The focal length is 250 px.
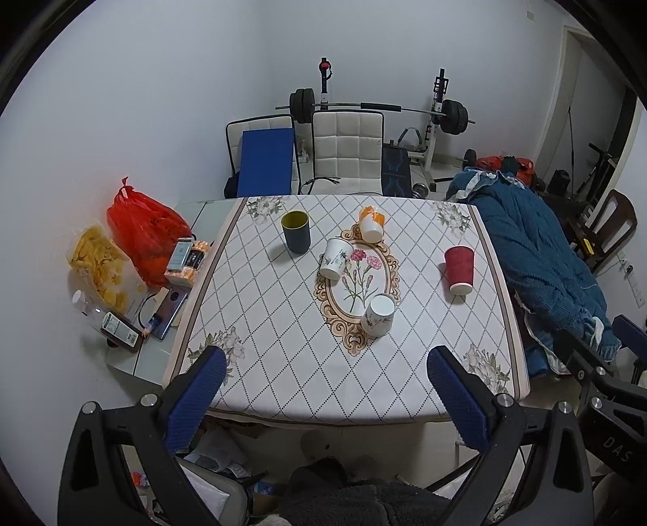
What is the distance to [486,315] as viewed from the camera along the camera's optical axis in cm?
56.3

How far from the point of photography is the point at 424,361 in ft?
1.677

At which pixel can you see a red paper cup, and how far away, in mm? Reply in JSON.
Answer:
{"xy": [459, 269], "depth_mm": 576}

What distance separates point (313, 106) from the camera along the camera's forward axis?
1765 mm

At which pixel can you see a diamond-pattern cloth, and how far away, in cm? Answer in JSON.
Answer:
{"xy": [283, 344], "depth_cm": 55.4}

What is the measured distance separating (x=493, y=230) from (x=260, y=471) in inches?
76.38

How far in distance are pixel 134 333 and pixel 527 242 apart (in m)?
1.922

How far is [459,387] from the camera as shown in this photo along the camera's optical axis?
0.080 metres

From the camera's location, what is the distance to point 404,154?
80.68 inches

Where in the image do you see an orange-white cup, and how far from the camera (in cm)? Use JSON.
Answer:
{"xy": [371, 223], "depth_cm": 67.7}

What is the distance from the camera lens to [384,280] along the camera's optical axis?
646 mm

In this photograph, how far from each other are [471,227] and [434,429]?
97.0cm

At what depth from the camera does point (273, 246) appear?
731 millimetres

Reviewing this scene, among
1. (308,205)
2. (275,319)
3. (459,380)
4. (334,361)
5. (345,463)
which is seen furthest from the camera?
(345,463)

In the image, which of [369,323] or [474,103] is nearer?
[369,323]

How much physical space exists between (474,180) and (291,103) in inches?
62.34

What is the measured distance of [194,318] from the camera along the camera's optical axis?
0.599m

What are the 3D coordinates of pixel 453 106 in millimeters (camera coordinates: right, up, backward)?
(1089, 1426, -1533)

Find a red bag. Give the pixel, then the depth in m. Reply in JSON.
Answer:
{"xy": [141, 226], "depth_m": 0.578}

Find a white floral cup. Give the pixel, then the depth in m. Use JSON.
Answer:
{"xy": [335, 257], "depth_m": 0.618}

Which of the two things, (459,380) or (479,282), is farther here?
(479,282)

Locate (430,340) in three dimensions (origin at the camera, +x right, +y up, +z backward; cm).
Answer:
(25.0, -15.5, -54.0)

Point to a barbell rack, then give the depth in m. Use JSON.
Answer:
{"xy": [375, 107], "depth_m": 1.701}
